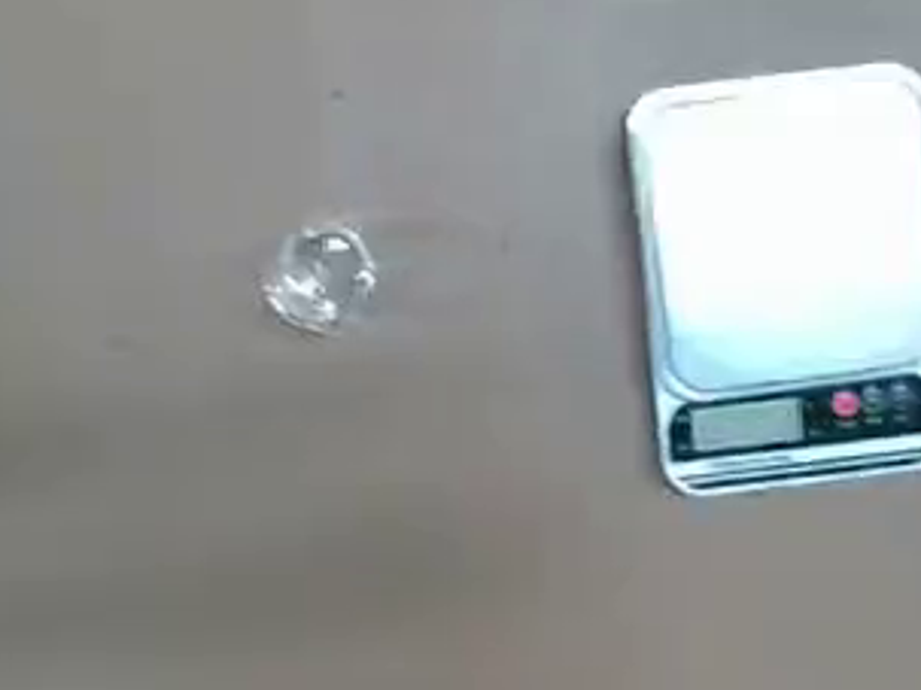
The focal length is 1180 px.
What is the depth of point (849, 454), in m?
0.59
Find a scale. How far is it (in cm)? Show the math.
Location: (782, 189)
Edges: (774, 77), (813, 482)
Span in the image = sqrt((813 - 774)^2 + (482 - 77)^2) = 407 px
Real span ≈ 20.2 cm
Distance from the camera = focal length * real span / span in the image = 1180 * 20.2 / 407 = 58.6 cm
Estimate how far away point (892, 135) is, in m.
0.56
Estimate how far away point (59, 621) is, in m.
0.62
